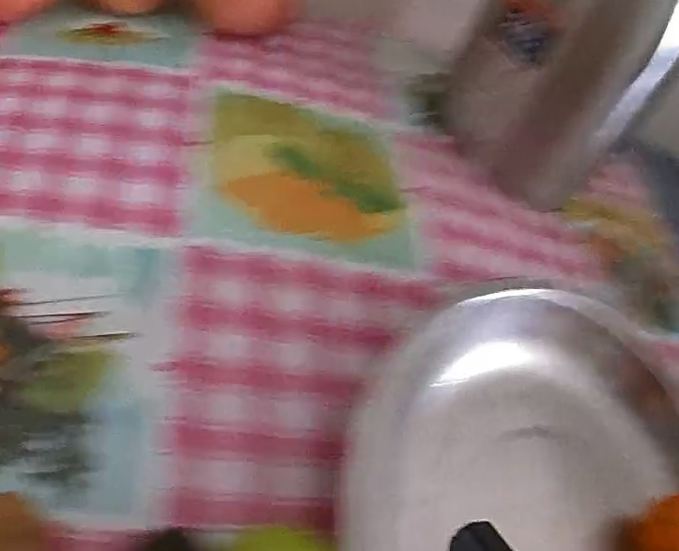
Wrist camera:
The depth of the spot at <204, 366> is 21 cm.
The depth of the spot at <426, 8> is 43 cm.
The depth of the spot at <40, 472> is 16 cm.
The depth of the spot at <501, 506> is 23 cm.
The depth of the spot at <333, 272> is 26 cm.
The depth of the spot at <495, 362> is 26 cm.
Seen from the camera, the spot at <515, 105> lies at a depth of 33 cm.
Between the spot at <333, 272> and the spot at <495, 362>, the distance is 9 cm.
